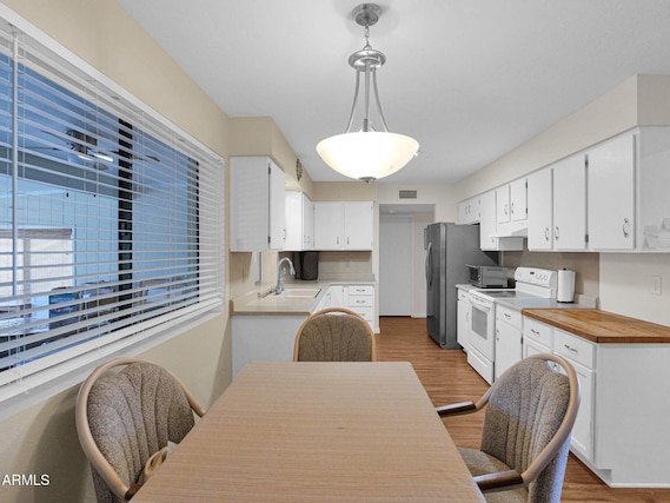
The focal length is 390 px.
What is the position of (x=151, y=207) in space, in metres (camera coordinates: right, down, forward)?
(-0.97, -0.23, 2.09)

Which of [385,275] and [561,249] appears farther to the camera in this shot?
[385,275]

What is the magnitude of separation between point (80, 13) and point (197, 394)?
2.02m

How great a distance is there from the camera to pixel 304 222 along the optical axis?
497 cm

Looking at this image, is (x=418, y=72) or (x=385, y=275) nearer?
(x=418, y=72)

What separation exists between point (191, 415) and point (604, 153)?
9.48 feet

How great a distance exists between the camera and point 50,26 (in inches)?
51.0

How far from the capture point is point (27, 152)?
122cm

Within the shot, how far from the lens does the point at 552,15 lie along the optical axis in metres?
1.67

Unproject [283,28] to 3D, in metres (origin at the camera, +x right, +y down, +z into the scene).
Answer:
(-0.24, -1.02, 1.80)

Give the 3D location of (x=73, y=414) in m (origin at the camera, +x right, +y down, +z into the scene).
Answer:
(-0.92, 0.57, 1.40)

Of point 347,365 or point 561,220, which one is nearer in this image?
point 347,365

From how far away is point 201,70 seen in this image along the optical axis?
2.24m

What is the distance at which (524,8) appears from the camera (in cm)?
162

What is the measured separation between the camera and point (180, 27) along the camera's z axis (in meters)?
1.80

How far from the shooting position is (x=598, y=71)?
2.22m

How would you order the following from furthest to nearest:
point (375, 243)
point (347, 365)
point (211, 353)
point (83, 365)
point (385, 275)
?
point (385, 275), point (375, 243), point (211, 353), point (347, 365), point (83, 365)

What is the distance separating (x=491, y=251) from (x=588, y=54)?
11.5 feet

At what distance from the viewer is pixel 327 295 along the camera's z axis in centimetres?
497

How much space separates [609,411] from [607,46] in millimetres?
1954

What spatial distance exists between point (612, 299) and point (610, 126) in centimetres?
124

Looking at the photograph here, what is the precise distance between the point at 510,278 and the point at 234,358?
3.44 meters

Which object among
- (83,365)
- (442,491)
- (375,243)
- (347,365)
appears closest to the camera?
(442,491)
